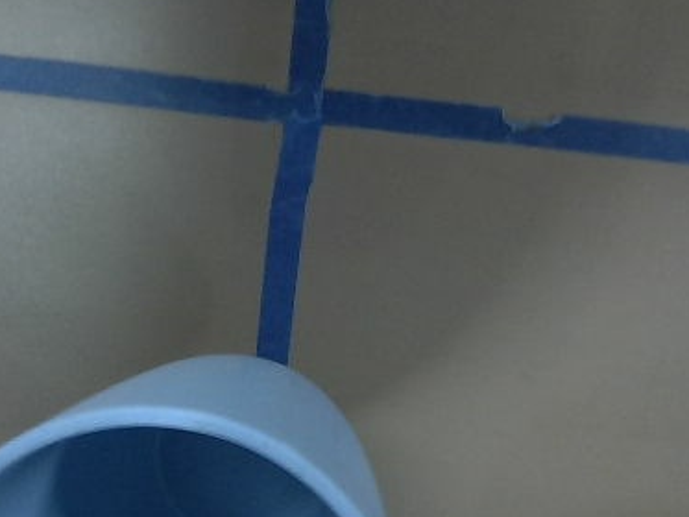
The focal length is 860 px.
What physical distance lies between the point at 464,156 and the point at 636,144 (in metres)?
0.05

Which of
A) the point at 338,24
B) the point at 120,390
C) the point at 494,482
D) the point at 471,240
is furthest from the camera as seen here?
the point at 494,482

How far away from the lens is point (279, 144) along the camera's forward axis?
0.777 ft

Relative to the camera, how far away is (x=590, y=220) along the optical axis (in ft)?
0.80

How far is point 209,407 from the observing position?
15.3 cm

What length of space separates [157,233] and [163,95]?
0.04m

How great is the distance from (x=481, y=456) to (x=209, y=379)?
4.49 inches

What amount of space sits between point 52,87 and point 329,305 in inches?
3.88

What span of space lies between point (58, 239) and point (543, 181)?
139 millimetres

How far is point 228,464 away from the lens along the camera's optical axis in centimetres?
24.0

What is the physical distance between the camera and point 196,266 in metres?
0.25

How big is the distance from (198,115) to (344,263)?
0.06m

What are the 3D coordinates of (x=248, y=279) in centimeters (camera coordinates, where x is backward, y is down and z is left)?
(-25.0, 0.6, 2.8)

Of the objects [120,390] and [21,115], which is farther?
[21,115]

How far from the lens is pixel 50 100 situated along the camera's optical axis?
23.2 centimetres

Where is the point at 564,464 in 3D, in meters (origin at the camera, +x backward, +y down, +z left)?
(-0.271, 0.065, -0.069)

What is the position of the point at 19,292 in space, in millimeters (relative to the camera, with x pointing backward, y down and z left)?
(-251, 10, 96)

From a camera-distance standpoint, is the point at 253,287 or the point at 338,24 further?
the point at 253,287

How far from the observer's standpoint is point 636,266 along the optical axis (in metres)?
0.25

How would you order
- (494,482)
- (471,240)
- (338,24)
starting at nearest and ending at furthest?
(338,24) < (471,240) < (494,482)

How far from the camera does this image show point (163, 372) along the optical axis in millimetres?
211

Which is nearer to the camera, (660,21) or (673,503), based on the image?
(660,21)

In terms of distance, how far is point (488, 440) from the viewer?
26.8cm
